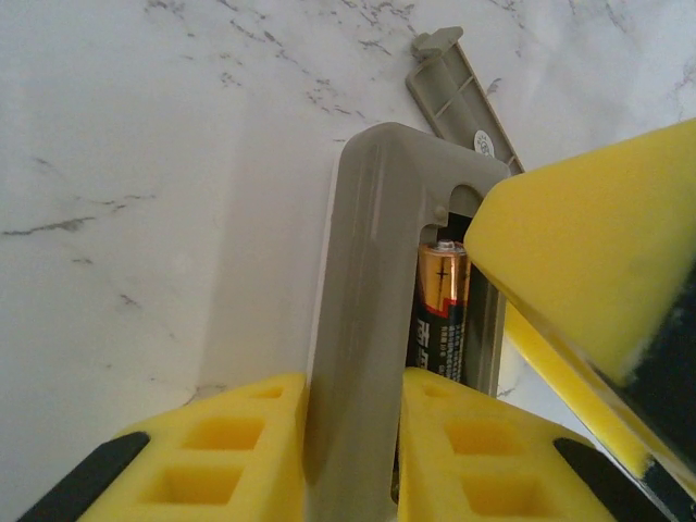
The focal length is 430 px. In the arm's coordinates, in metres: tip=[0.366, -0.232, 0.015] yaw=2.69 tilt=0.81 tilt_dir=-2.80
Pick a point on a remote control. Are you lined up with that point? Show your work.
Remote control: pixel (363, 326)
Where the gripper would land if lowered straight down: (350, 391)
Gap right in the picture ≈ -0.005 m, ignoring height (the point only appears right of the landing spot because of the viewpoint)
Gap up in the picture ≈ 0.017 m
Picture right, in the arm's axes = (cos(yaw), sin(yaw)) = (cos(2.69), sin(2.69)) = (-0.900, 0.436)
Picture up, in the arm's axes = (-sin(yaw), cos(yaw)) = (-0.436, -0.900)
Move = gap right * picture right + gap up * picture up = -0.005 * (-0.900, 0.436) + 0.017 * (-0.436, -0.900) = (-0.003, -0.017) m
Target = tip + move = (0.366, -0.232) + (-0.003, -0.017) = (0.363, -0.249) m
Length of the move = sqrt((-0.003)^2 + (-0.017)^2) = 0.017 m
Lined up (within 0.02 m)? 0.017 < 0.02, so yes
